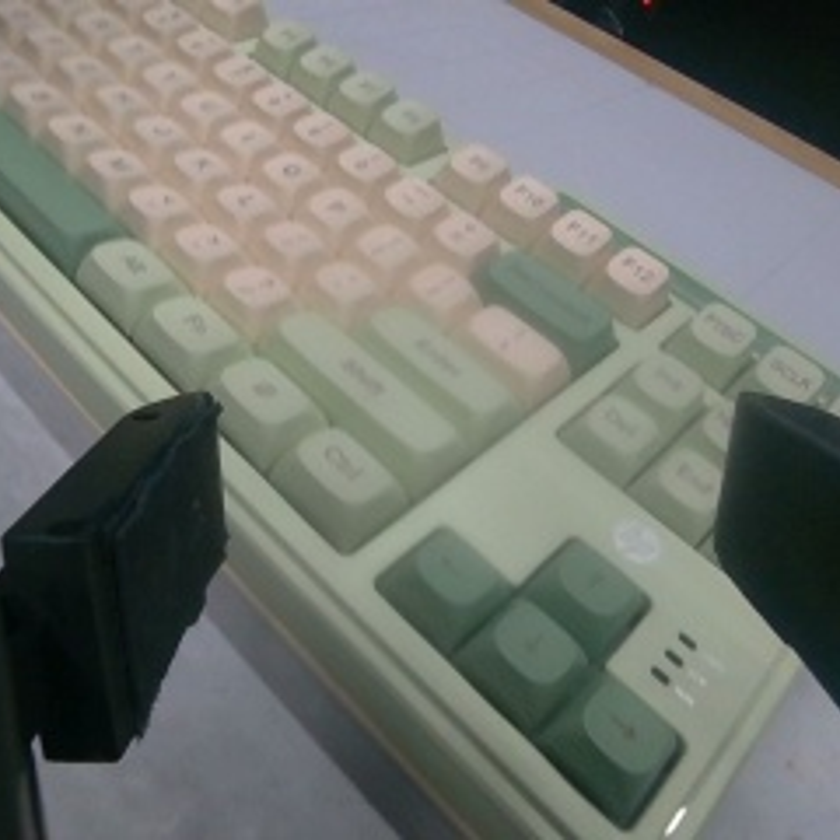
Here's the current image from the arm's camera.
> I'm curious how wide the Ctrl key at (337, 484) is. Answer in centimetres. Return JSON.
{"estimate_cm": 2.2}
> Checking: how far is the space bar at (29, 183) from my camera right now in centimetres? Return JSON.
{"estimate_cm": 18.2}
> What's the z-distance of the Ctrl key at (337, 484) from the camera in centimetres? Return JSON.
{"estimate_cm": 14.3}
